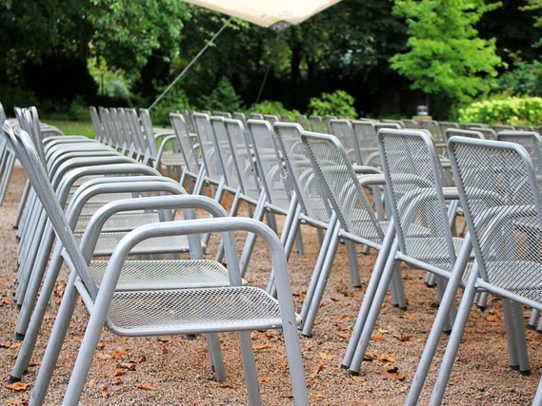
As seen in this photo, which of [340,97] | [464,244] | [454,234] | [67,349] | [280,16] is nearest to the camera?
[464,244]

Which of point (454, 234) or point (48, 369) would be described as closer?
point (48, 369)

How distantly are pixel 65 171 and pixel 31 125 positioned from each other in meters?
0.26

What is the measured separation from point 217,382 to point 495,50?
31.4 metres

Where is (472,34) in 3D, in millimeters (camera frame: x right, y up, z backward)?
(5162, 4310, -27882)

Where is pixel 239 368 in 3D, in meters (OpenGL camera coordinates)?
(-0.12, -0.64, -4.23)

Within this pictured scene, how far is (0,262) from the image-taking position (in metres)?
6.74

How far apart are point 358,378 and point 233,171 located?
2855 mm

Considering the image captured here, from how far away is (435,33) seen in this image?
91.4 ft

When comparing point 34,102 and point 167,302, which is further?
point 34,102

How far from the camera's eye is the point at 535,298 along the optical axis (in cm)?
314

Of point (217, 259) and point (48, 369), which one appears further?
point (217, 259)

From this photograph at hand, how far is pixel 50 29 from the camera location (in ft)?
67.8

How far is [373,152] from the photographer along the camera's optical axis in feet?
27.4

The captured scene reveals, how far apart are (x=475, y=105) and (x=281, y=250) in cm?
1889

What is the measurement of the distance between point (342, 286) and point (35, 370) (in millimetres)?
2500

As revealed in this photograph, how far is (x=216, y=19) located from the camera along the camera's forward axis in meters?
27.8

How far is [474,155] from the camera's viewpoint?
125 inches

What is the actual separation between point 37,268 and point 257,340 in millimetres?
1025

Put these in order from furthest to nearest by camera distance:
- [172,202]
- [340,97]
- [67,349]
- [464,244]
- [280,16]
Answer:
1. [340,97]
2. [280,16]
3. [67,349]
4. [464,244]
5. [172,202]

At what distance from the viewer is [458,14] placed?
2748 centimetres

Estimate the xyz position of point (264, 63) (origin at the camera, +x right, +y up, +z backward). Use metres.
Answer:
(-0.22, 4.65, -36.25)

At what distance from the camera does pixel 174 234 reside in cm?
266
